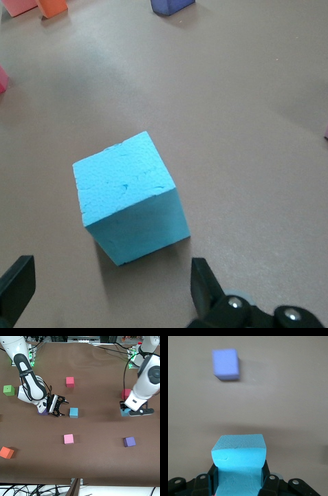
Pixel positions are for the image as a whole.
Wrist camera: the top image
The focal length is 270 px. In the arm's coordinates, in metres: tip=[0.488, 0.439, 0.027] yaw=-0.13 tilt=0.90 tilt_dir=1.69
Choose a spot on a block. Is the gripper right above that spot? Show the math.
Block: at (130, 196)
Going straight down, the gripper lands at: (133, 282)
Gap right in the picture ≈ 0.017 m
Gap up in the picture ≈ 0.030 m
Picture right, in the arm's axes = (cos(yaw), sin(yaw)) = (cos(-0.13), sin(-0.13)) = (0.992, -0.130)
Picture up, in the arm's axes = (-sin(yaw), cos(yaw)) = (0.130, 0.992)
Move = gap right × picture right + gap up × picture up = 0.017 × (0.992, -0.130) + 0.030 × (0.130, 0.992) = (0.021, 0.028) m
Goal = tip + move = (0.488, 0.439) + (0.021, 0.028) = (0.509, 0.467) m
Distance to move = √(0.021² + 0.028²) = 0.035 m
Lined up (within 0.02 m)? 0.035 ≥ 0.02, so no
